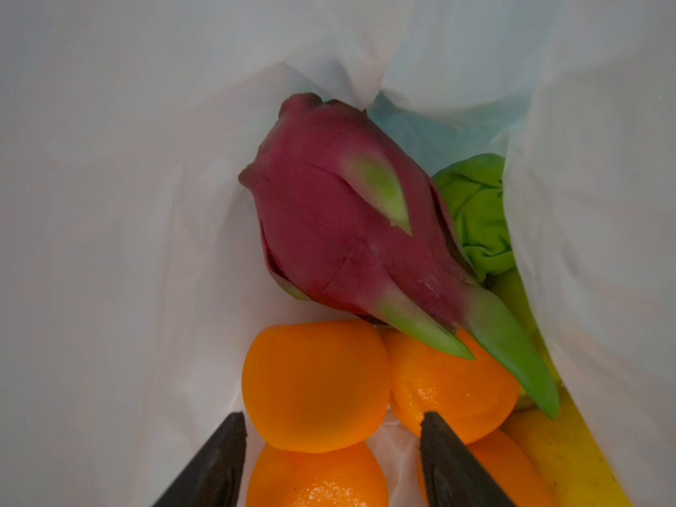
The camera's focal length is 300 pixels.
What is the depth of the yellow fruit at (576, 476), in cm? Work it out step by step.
Physical size ≈ 2.9 cm
Edge pixels: (551, 492), (604, 460)
Size in the image = √((604 - 551)² + (492 - 460)²) = 62 px
Depth = focal length · physical size / size in the image = 300 · 2.9 / 62 = 14.0 cm
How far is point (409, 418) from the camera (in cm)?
15.8
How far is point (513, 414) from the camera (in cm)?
17.7
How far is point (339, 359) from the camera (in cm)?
14.1
